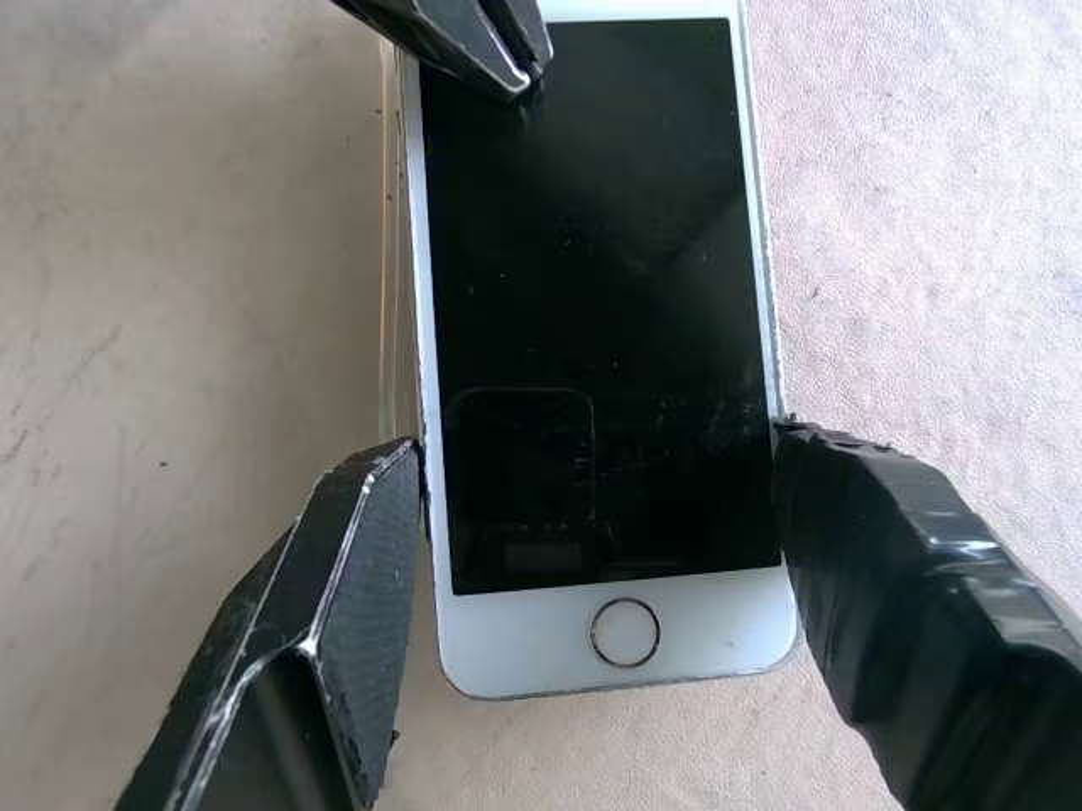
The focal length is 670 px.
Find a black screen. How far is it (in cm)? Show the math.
Location: (595, 323)
Endpoints: (436, 315), (754, 291)
Span in the image = sqrt((754 - 436)^2 + (315 - 291)^2) = 319 px
Physical span ≈ 4.8 cm
Depth = focal length * physical span / span in the image = 670 * 4.8 / 319 = 10.1 cm
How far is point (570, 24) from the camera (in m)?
0.104
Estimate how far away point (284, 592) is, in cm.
6.4
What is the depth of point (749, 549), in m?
0.096
